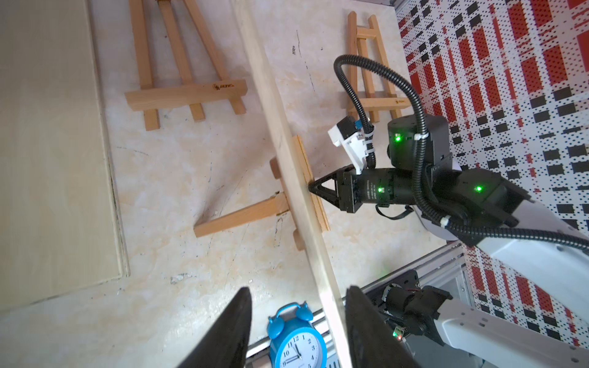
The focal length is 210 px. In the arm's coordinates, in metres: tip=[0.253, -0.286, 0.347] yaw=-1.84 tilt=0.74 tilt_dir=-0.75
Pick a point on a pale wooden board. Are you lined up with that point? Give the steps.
Pale wooden board: pixel (62, 248)
Spot straight below the gripper: (230, 239)
Offset right in the image ≈ -0.237 m
Offset up in the image ≈ -0.003 m
Image right, in the arm's axes = (cos(yaw), sin(yaw)) = (cos(-1.84), sin(-1.84)) = (-0.266, -0.964)
Image up, in the arm's axes = (-sin(yaw), cos(yaw)) = (0.964, -0.266)
Move = offset right × image right + offset up × image up = -0.237 × (-0.266, -0.964) + (-0.003) × (0.964, -0.266) = (0.060, 0.229) m
Goal = tip + move = (0.253, -0.286) + (0.060, 0.229) = (0.313, -0.057) m
Distance to move = √(0.060² + 0.229²) = 0.237 m
Lined up (within 0.02 m)? 0.237 ≥ 0.02, so no
